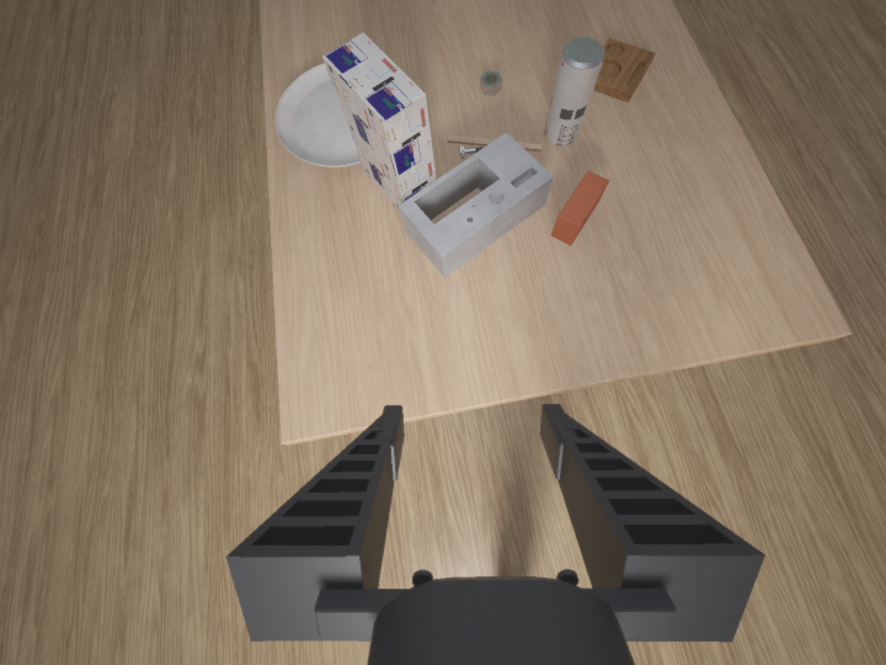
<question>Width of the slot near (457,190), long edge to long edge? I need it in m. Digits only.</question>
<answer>0.046</answer>
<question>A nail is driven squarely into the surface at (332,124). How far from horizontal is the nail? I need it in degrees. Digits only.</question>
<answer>90</answer>
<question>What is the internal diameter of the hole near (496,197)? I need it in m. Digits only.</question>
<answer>0.020</answer>
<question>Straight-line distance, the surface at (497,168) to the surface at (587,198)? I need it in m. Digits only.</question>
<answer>0.127</answer>
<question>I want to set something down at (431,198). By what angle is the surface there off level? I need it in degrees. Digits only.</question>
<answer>89</answer>
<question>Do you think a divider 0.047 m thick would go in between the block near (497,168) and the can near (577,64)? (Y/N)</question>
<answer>Y</answer>
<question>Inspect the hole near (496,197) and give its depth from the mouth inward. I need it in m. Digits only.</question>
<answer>0.006</answer>
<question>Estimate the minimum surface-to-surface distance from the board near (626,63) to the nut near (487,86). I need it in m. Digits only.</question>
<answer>0.131</answer>
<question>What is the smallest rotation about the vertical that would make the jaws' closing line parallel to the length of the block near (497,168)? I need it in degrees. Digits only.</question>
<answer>37</answer>
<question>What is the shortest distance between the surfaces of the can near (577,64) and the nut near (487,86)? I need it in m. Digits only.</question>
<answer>0.106</answer>
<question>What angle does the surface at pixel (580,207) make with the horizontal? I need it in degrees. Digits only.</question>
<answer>0</answer>
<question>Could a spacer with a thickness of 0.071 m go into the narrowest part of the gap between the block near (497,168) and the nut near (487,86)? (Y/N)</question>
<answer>Y</answer>
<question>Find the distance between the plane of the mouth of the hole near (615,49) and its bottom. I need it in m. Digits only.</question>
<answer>0.006</answer>
